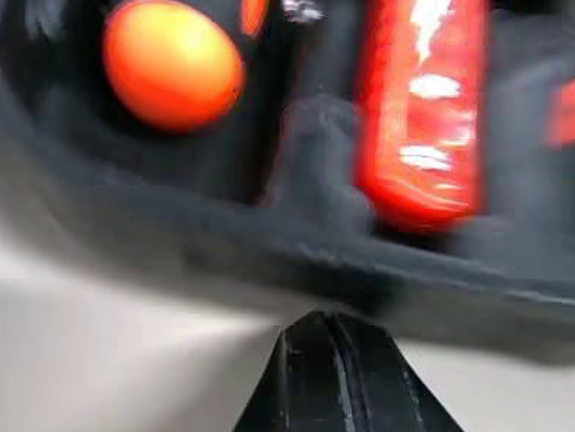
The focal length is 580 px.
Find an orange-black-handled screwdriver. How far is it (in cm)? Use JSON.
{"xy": [186, 21], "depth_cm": 8.9}
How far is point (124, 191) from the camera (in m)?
0.069
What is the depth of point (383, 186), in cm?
8.8
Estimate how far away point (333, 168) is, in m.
0.089
